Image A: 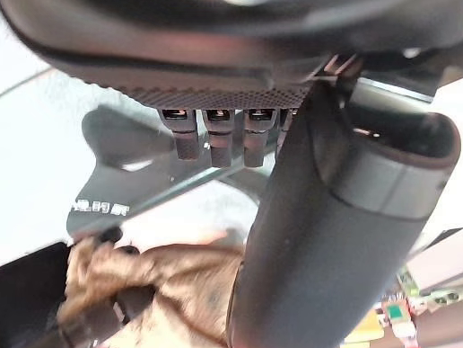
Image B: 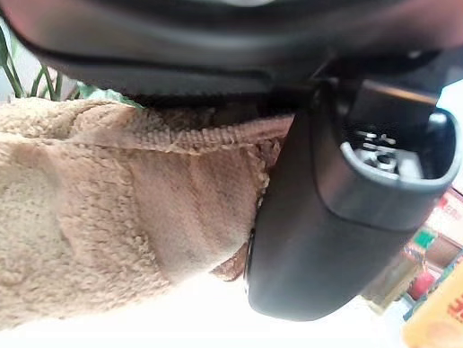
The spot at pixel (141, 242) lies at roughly 82 mm from the camera.
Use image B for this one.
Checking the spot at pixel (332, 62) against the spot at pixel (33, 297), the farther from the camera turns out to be the spot at pixel (33, 297).
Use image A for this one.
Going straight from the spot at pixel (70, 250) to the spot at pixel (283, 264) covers 251 mm.
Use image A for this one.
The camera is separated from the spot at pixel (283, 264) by 70 mm.
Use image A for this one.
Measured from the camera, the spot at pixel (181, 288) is 223 mm away.
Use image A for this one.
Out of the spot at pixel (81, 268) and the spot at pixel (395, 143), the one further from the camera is the spot at pixel (81, 268).
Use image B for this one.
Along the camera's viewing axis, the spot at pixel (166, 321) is 236 mm out.
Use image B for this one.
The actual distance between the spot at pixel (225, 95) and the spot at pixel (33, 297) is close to 83 mm.
